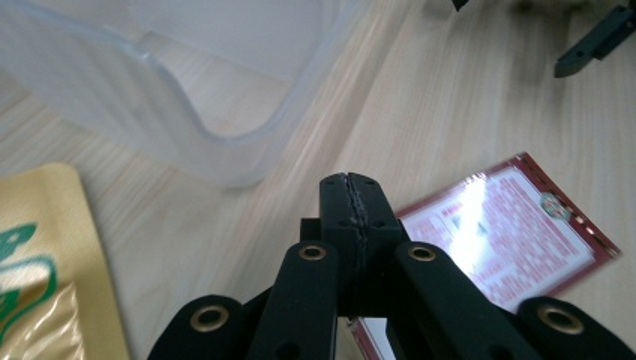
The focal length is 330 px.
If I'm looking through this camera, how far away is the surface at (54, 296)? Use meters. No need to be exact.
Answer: 0.13 m
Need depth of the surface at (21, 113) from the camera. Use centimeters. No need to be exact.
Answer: 18 cm
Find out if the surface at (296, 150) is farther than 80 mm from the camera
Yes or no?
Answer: Yes
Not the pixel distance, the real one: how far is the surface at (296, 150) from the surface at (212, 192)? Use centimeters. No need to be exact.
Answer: 5 cm
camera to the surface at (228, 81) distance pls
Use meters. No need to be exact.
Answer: 0.20 m
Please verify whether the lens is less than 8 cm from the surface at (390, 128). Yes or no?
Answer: No
